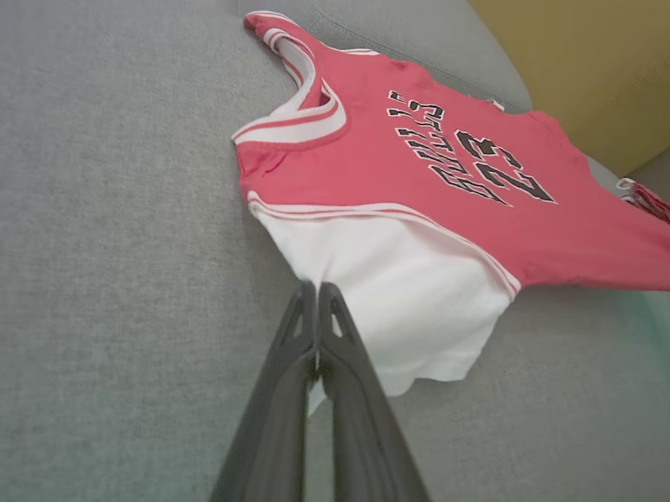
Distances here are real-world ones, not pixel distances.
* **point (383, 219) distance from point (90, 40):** 21 cm
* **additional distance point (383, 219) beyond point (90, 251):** 3 cm
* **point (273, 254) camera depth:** 17 cm
